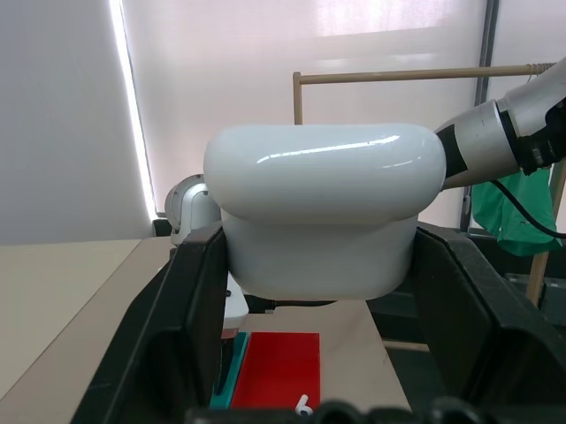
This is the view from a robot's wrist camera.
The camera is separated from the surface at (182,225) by 12.1 in.
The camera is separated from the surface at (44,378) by 13.5 in.
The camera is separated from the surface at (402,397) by 11.4 in.
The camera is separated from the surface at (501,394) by 2.6 in.
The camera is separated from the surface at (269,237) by 3.5 in.
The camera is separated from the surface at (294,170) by 2.9 in.
